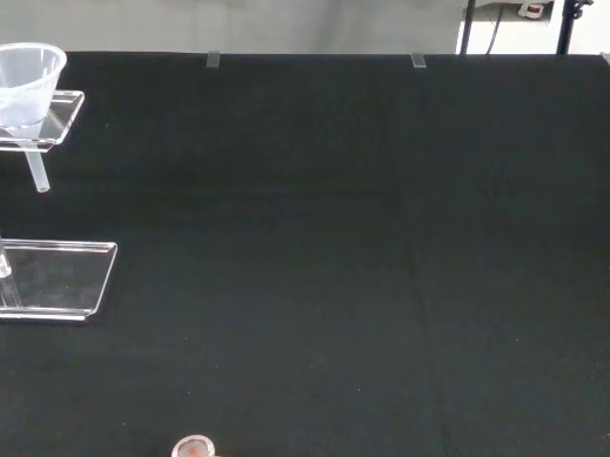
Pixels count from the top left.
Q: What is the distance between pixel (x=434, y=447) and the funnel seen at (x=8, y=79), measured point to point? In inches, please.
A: 17.3 inches
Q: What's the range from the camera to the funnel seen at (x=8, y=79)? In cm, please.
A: 56.1 centimeters
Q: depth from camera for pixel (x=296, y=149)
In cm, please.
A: 87.4 centimeters
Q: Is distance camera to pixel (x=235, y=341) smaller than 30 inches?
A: yes
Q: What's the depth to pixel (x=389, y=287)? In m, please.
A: 0.697 meters
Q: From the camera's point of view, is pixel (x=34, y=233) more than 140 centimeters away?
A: no
